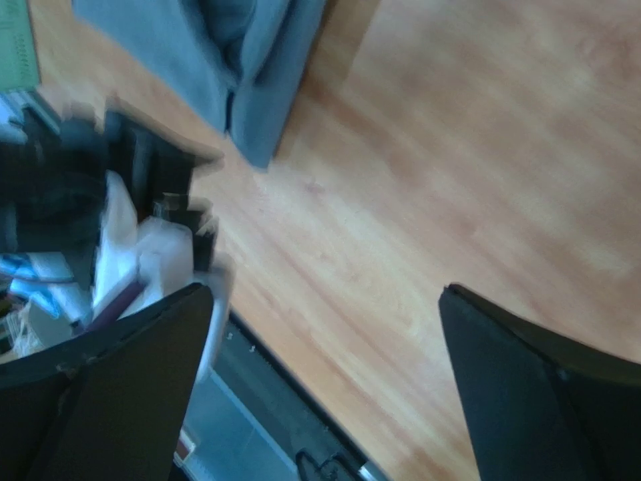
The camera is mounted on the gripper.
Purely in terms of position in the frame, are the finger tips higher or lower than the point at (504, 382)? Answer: In the frame, the finger tips appear higher than the point at (504, 382).
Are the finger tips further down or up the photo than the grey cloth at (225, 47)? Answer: In the photo, the finger tips appear further down.
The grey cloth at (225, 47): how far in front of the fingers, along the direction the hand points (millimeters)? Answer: Projected onto the approach axis, the distance from the fingertips to the grey cloth at (225, 47) comes to 185 mm.
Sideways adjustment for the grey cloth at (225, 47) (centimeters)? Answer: Lining my fingers up with the grey cloth at (225, 47) takes a sideways move of 6.2 cm left.
